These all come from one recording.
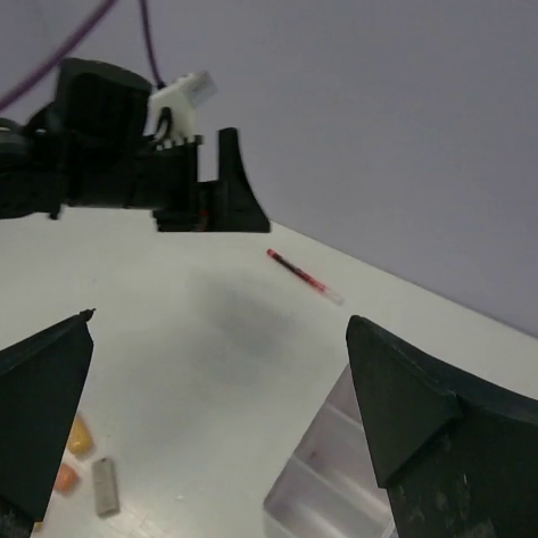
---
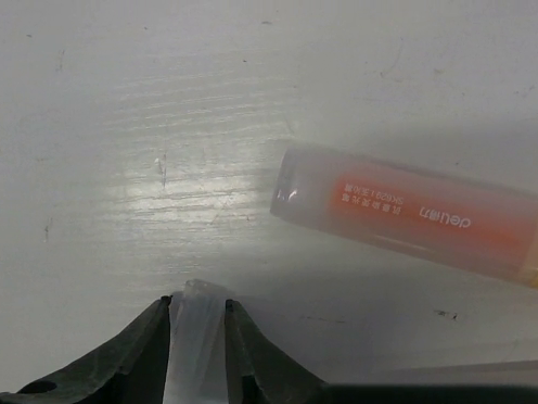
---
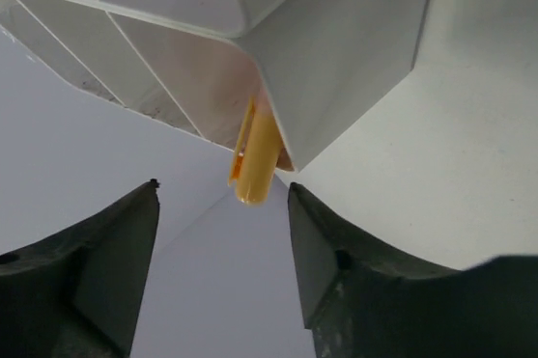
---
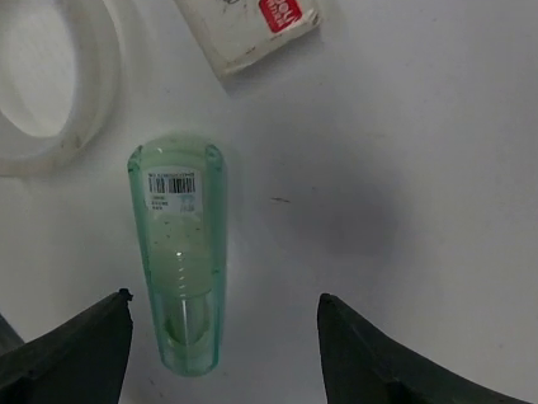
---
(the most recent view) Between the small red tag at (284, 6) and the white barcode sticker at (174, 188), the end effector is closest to the white barcode sticker.
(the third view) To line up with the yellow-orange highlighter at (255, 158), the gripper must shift right.
